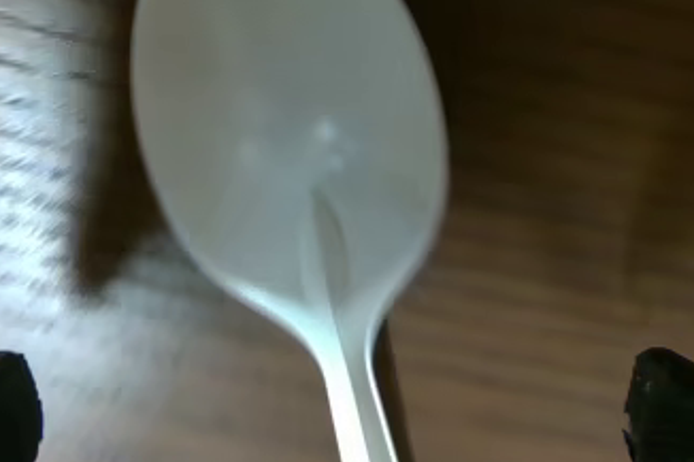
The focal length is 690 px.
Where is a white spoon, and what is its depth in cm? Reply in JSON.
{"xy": [290, 113], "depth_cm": 10.1}
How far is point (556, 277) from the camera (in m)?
0.11
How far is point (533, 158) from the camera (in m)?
0.10
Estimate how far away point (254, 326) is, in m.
0.12
